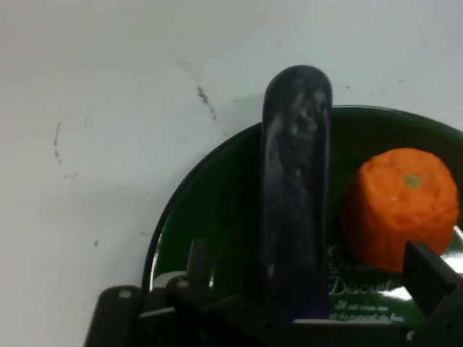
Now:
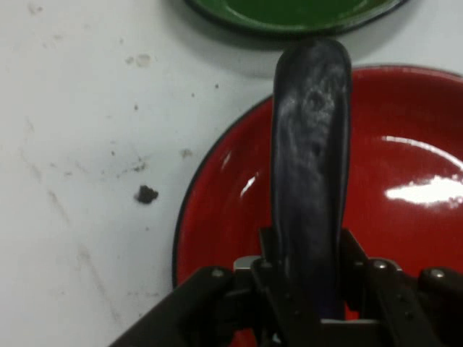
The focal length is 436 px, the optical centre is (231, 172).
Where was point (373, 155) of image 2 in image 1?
out of view
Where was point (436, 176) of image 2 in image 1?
out of view
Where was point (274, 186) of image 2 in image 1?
moved
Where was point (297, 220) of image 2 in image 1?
moved
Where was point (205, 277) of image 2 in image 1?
on the gripper
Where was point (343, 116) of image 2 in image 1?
moved
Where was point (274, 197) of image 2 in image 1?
moved
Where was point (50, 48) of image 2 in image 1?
out of view
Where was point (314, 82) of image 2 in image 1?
moved
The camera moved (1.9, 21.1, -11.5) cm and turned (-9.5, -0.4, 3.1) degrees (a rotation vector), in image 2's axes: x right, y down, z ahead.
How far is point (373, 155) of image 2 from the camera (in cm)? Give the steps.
Match in image 1: out of view, so can't triangulate
Depth ≈ 28.6 cm
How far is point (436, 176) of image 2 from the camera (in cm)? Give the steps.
Match in image 1: out of view, so can't triangulate
Depth ≈ 27.7 cm
